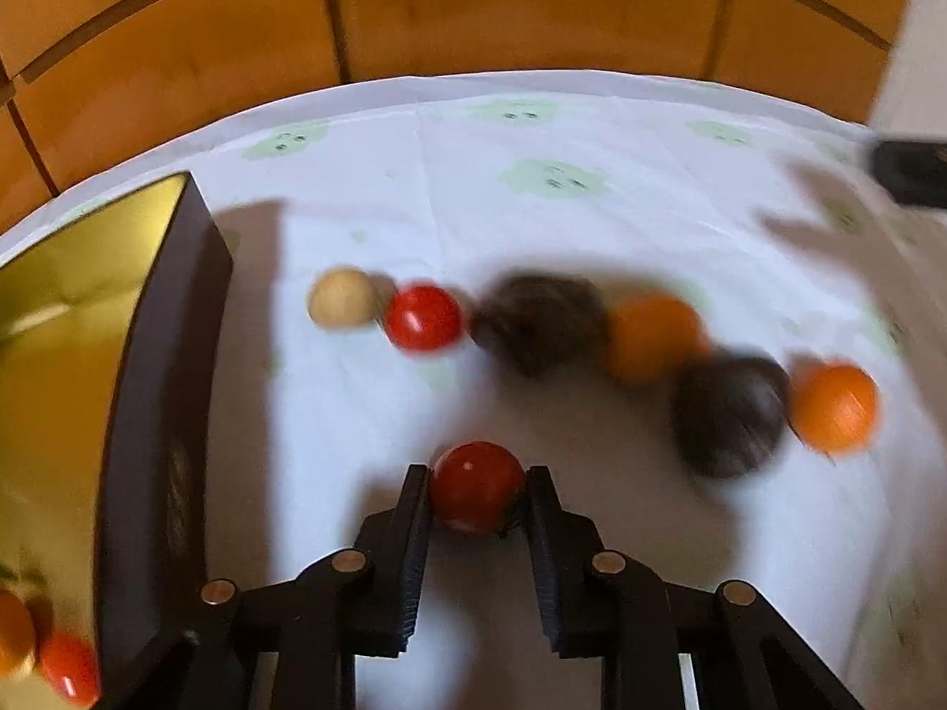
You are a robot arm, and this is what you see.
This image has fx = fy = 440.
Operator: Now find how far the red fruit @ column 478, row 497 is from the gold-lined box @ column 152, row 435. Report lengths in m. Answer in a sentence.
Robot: The vector from the gold-lined box @ column 152, row 435 to the red fruit @ column 478, row 497 has a length of 0.096m.
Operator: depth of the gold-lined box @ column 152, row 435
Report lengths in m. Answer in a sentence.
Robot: The z-distance from the camera to the gold-lined box @ column 152, row 435 is 0.102m.
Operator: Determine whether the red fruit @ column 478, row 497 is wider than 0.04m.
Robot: no
